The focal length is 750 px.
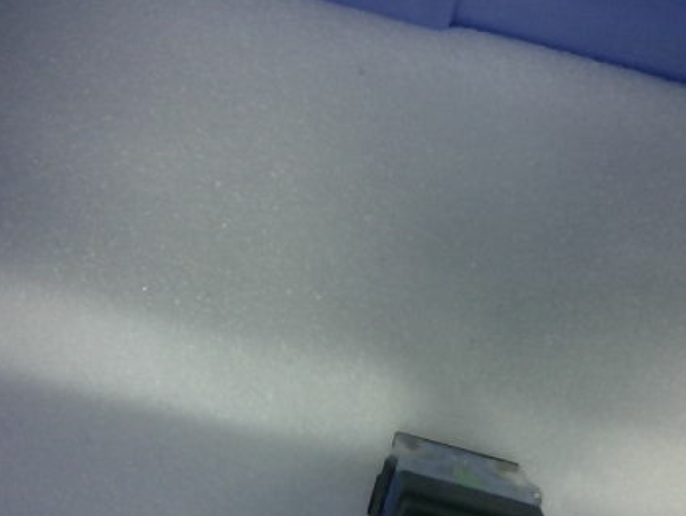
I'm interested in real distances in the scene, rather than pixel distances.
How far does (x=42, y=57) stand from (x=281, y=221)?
0.066 metres

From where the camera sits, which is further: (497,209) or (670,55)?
(497,209)

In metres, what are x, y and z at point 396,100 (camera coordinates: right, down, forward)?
(0.012, -0.036, 0.175)

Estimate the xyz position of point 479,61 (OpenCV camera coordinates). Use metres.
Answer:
(0.031, -0.045, 0.173)

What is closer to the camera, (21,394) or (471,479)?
(471,479)

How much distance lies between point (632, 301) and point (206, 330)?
0.104 meters

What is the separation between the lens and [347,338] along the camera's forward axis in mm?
182

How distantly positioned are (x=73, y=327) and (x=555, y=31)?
13.1 cm

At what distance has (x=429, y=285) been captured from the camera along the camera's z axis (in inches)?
7.08

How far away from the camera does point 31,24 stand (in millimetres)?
179

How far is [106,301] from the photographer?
185 mm

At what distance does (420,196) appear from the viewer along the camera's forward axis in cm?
17.7

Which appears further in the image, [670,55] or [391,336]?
[391,336]

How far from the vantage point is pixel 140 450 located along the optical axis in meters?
0.189

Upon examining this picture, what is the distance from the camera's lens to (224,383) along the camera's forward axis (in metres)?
0.186

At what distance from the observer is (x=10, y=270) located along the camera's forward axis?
186 millimetres

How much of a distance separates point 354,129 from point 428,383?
64 millimetres

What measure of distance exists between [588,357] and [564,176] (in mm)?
45

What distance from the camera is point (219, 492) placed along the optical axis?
189 mm

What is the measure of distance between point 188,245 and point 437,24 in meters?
0.077

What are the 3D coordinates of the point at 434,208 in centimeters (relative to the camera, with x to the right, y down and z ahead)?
(2.2, -1.2, 17.8)
